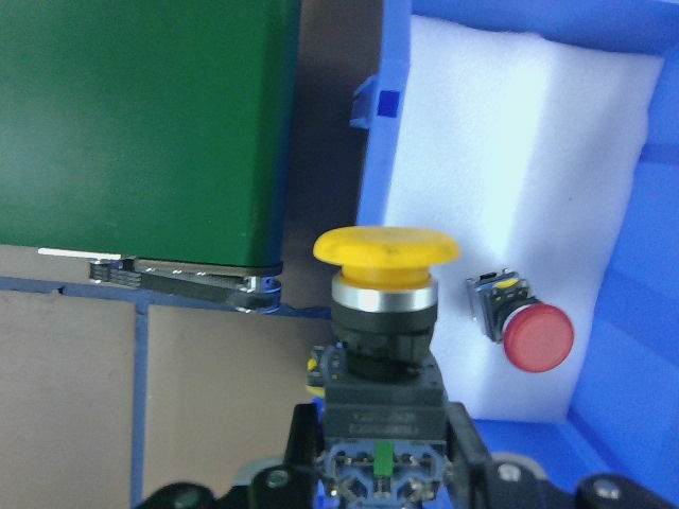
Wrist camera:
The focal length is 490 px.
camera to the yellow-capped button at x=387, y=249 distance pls Estimated at 13.4cm.
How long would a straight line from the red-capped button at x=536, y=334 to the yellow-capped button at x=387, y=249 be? approx 15.7cm
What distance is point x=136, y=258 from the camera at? Around 27.9cm.
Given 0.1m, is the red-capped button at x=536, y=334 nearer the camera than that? no
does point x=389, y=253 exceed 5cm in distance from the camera yes
